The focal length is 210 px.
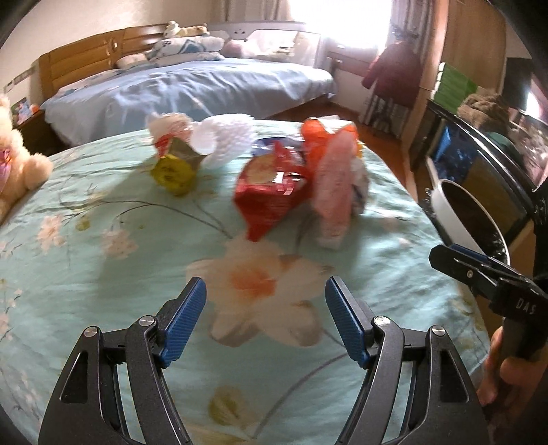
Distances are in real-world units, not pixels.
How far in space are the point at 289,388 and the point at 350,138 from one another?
20.0cm

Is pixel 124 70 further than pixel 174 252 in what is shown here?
Yes

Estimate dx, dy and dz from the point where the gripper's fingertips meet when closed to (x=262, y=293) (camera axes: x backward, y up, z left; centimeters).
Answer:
(-2.0, -1.6, 0.1)

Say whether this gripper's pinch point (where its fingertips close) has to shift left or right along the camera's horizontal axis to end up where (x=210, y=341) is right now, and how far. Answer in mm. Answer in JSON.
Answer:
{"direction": "left", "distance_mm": 35}

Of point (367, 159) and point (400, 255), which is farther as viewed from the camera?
point (367, 159)

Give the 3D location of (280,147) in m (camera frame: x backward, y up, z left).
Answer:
(-0.183, 0.070, -0.015)

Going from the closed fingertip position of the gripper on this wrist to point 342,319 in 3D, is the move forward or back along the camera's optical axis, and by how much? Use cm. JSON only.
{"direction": "back", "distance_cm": 4.4}

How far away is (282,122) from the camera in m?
0.382

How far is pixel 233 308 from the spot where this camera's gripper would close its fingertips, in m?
0.034

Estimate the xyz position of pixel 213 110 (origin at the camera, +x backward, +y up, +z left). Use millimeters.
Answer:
(-544, 336, 149)

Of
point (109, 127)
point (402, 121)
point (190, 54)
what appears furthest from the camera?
point (402, 121)

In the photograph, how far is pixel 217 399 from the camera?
3.71 inches

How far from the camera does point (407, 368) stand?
10.8 centimetres

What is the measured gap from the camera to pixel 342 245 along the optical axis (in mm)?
189

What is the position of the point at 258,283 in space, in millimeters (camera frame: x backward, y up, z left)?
(-156, -44, 4)

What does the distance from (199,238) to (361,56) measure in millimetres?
2783

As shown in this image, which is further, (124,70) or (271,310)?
(124,70)

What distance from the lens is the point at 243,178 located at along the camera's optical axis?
0.626 ft

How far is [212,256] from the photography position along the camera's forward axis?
0.551 feet

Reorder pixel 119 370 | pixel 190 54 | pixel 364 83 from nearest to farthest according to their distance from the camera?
pixel 119 370 < pixel 190 54 < pixel 364 83

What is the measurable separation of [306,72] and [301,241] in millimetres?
1373

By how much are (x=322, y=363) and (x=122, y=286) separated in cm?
16.0

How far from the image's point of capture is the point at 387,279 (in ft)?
0.543

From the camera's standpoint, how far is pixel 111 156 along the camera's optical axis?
263 mm

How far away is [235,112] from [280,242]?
1.988 ft

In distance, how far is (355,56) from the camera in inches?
68.40

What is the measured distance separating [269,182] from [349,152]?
75mm
